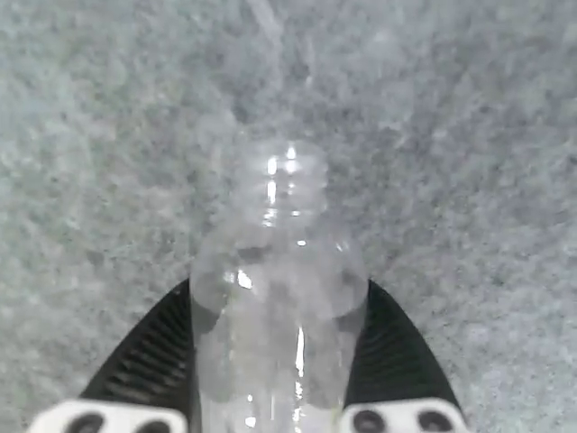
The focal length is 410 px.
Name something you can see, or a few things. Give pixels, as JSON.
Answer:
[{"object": "clear bottle", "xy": [288, 208]}]

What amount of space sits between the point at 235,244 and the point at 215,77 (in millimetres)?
43

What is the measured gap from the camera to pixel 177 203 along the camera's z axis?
11.1 cm

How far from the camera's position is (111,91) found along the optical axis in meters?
0.100

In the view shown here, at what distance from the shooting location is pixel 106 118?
0.335ft

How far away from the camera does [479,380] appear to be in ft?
0.461

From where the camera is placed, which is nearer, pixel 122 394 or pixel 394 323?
pixel 122 394

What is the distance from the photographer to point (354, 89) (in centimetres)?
10.2

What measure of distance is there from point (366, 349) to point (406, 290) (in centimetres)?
3.5

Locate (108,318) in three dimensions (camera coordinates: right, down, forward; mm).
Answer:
(-57, 31, 124)

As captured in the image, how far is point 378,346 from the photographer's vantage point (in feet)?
0.318

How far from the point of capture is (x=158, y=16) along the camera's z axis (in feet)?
0.311

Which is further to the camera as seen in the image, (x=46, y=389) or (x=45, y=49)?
(x=46, y=389)

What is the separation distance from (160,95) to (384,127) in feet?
0.187

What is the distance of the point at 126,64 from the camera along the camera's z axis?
9.8cm

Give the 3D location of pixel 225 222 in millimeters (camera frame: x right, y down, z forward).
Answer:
(-19, 1, 109)

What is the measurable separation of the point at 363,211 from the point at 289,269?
2.6 cm

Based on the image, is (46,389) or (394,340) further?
(46,389)
